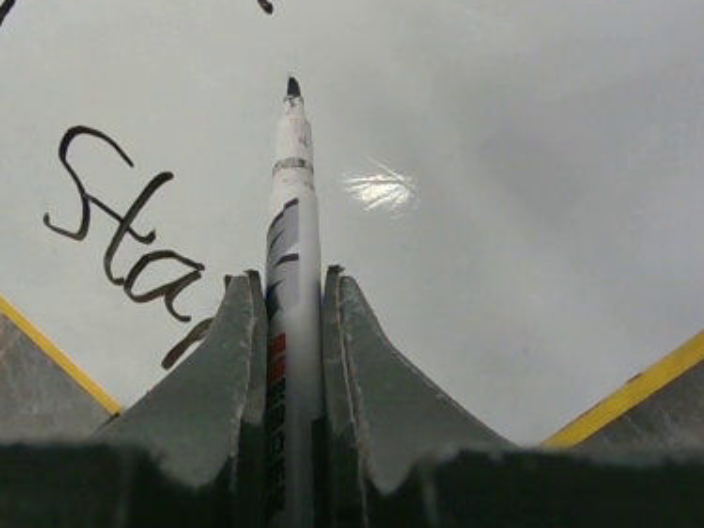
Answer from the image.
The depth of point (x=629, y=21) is 189 mm.
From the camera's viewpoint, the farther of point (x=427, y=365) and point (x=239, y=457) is point (x=427, y=365).
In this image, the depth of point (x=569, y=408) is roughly 247 mm.
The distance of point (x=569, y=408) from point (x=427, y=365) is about 44 mm.
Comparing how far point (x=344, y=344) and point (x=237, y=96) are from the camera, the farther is point (x=237, y=96).
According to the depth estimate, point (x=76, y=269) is 309 mm from the camera.
